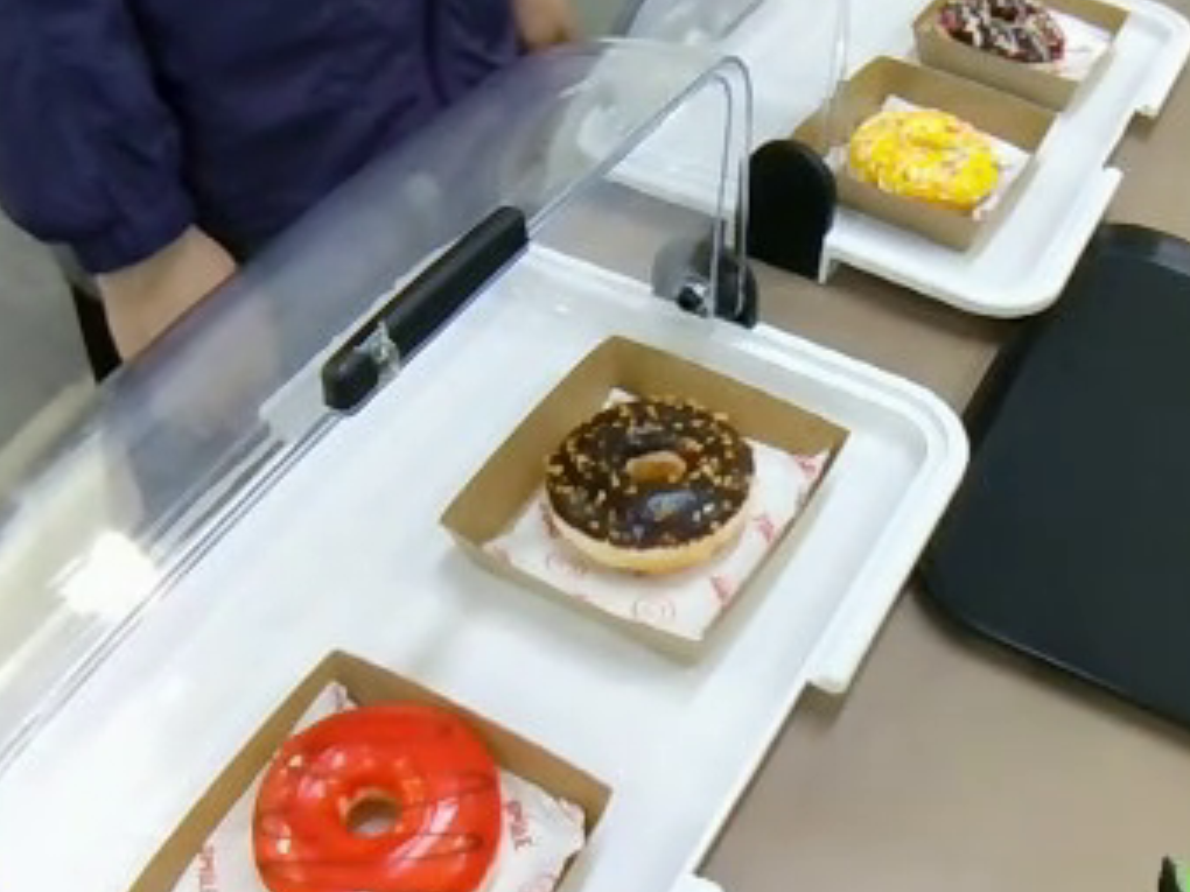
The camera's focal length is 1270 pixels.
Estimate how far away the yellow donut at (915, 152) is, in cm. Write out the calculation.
True span ~ 8.6 cm
Edges: (856, 136), (994, 173)
Span in pixels = sqrt((994 - 856)**2 + (173 - 136)**2) = 143 px
Distance from the camera = focal length * true span / span in pixels = 1270 * 8.6 / 143 = 76.4 cm
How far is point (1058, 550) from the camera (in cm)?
58.7
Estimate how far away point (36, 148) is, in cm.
54.4
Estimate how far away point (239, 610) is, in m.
0.524
